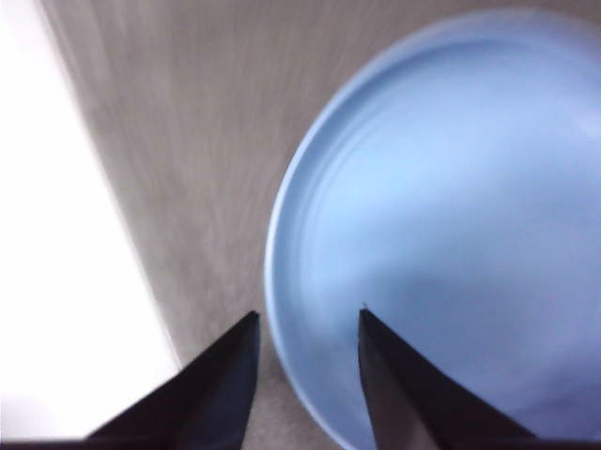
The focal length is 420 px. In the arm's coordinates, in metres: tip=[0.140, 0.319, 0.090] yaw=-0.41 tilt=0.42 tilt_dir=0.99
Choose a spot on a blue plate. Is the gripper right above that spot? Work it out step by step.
Blue plate: pixel (450, 216)
Where the gripper would land: (299, 298)
Error right in the picture ≈ 0.069 m
Error up in the picture ≈ 0.038 m
Picture right, in the arm's axes = (cos(yaw), sin(yaw)) = (cos(-0.41), sin(-0.41)) = (0.917, -0.399)
Picture up, in the arm's axes = (-sin(yaw), cos(yaw)) = (0.399, 0.917)
Move = error right × picture right + error up × picture up = 0.069 × (0.917, -0.399) + 0.038 × (0.399, 0.917) = (0.078, 0.007) m
Goal = tip + move = (0.140, 0.319) + (0.078, 0.007) = (0.218, 0.326) m
Length of the move = √(0.078² + 0.007²) = 0.078 m
Lined up (within 0.02 m)? 0.078 ≥ 0.02, so no
